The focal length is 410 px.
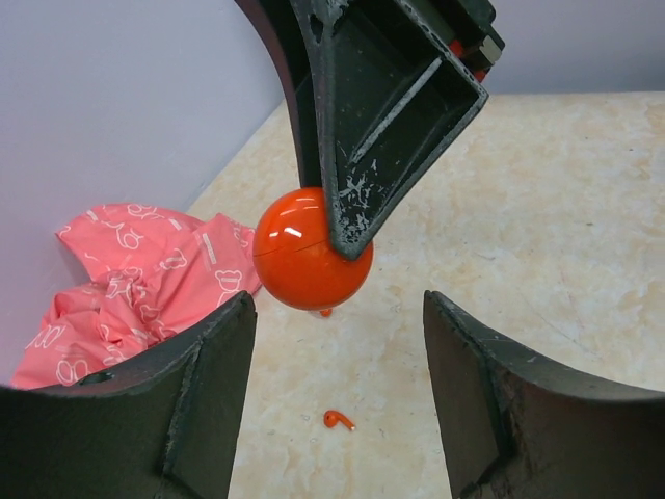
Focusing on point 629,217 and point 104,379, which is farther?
point 629,217

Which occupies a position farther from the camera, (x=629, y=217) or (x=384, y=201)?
(x=629, y=217)

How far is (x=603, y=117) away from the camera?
0.580 meters

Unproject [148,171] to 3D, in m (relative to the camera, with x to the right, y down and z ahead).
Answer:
(-0.311, -0.130, 0.662)

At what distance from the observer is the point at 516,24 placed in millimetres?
640

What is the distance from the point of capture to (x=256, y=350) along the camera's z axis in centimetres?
48.5

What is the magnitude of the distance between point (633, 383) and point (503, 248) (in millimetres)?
186

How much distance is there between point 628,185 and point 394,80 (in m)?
0.479

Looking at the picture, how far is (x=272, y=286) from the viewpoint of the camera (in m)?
0.154

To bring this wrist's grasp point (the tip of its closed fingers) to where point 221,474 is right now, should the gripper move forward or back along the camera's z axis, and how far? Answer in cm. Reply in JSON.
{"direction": "back", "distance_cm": 4.1}

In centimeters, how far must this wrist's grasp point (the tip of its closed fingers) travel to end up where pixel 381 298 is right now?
34.1

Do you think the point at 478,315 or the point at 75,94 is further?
the point at 75,94

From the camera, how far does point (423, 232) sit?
53.4cm

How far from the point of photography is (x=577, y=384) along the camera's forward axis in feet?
0.231

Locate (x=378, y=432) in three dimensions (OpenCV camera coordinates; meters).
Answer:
(0.039, 0.173, 0.384)

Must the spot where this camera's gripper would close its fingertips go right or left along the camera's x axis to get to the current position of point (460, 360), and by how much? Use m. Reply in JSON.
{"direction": "right", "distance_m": 0.030}

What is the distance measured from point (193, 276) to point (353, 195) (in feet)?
1.321

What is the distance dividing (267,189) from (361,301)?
0.304 meters

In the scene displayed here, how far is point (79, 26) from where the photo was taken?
0.537m

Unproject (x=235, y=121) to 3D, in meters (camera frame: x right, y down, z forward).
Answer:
(-0.204, -0.257, 0.805)

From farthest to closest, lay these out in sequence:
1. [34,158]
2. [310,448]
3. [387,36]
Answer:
[34,158]
[310,448]
[387,36]

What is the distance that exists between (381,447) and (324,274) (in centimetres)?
28.6

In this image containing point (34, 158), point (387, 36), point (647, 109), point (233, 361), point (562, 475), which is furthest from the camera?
point (647, 109)

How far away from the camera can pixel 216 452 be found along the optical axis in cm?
10.3

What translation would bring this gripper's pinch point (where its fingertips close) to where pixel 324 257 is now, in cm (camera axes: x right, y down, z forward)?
(-0.6, -1.7, 0.2)

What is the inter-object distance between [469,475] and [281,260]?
0.090 m

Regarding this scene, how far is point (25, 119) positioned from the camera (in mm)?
504
